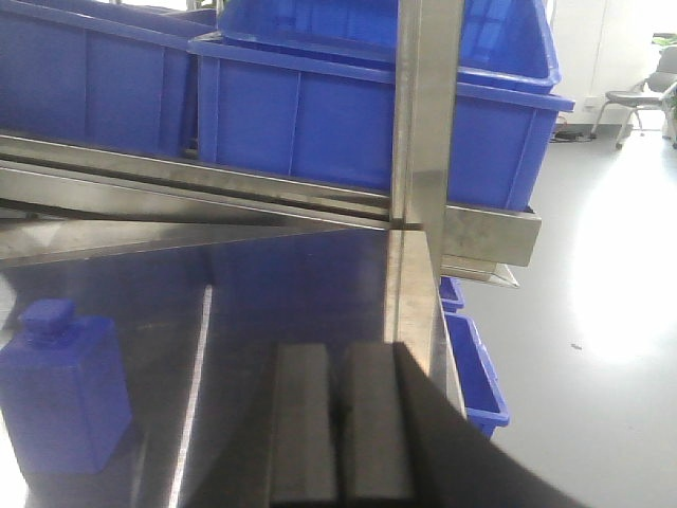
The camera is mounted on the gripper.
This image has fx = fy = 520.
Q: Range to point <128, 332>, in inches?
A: roughly 15.9 inches
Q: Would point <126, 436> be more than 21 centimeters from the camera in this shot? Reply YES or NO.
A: YES
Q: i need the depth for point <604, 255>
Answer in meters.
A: roughly 2.268 meters
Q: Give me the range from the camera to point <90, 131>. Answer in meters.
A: roughly 0.723 meters
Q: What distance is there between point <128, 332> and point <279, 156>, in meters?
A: roughly 0.342 meters
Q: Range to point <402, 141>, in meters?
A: roughly 0.597 meters
